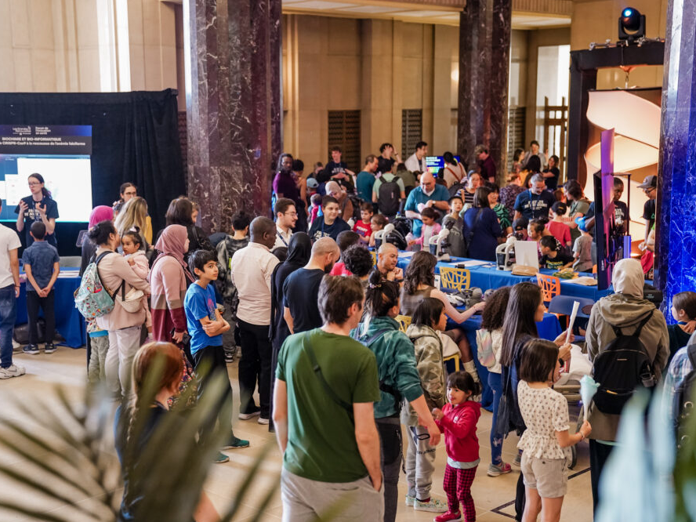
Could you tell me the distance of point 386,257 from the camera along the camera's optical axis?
628 centimetres

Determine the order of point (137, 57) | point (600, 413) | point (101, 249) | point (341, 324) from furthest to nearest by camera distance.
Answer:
point (137, 57) > point (101, 249) > point (600, 413) > point (341, 324)

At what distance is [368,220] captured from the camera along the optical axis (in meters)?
9.72

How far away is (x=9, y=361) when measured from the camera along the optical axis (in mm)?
7576

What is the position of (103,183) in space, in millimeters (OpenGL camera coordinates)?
(-3220, 1018, -11102)

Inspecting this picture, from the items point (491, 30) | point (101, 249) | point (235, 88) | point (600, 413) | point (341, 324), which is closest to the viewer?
point (341, 324)

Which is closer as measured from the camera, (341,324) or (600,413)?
(341,324)

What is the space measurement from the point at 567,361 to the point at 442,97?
1527 cm

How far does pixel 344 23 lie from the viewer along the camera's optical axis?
18214 mm

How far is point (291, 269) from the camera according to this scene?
564 centimetres

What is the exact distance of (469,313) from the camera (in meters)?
6.36

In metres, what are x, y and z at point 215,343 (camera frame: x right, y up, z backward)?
(-0.87, -0.54, -5.54)

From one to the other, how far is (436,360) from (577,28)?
16.6 meters

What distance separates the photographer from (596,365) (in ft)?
14.7

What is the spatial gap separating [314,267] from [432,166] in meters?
12.1

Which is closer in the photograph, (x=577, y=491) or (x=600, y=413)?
(x=600, y=413)

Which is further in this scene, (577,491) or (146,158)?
(146,158)

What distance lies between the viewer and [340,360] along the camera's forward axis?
123 inches

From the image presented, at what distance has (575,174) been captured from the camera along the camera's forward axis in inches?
531

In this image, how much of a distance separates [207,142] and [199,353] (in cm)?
477

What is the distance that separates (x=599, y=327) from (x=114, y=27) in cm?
1069

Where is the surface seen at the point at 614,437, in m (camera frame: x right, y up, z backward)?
(1.34, -0.89, -4.29)

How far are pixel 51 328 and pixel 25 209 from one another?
162 cm
